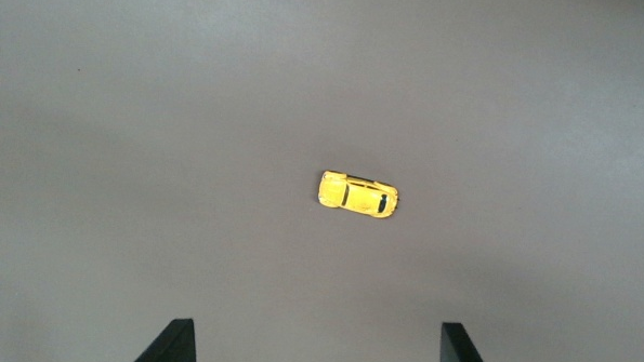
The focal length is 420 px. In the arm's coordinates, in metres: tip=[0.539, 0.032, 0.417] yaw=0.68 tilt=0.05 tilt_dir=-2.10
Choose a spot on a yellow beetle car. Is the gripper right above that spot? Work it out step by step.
Yellow beetle car: at (362, 196)
Going straight down, the gripper lands at: (351, 184)
Gap right in the image ≈ 0.014 m
Gap up in the image ≈ -0.015 m
Image right, in the arm's axes = (cos(yaw), sin(yaw)) = (cos(0.68), sin(0.68)) = (0.778, 0.629)
Image up, in the arm's axes = (-sin(yaw), cos(yaw)) = (-0.629, 0.778)
Move = gap right × image right + gap up × image up = 0.014 × (0.778, 0.629) + (-0.015) × (-0.629, 0.778) = (0.020, -0.003) m
Target = tip + move = (0.539, 0.032) + (0.020, -0.003) = (0.559, 0.029) m
Length of the move = √(0.020² + (-0.003)²) = 0.02022 m
Lined up (within 0.02 m)? 0.02022 ≥ 0.02, so no
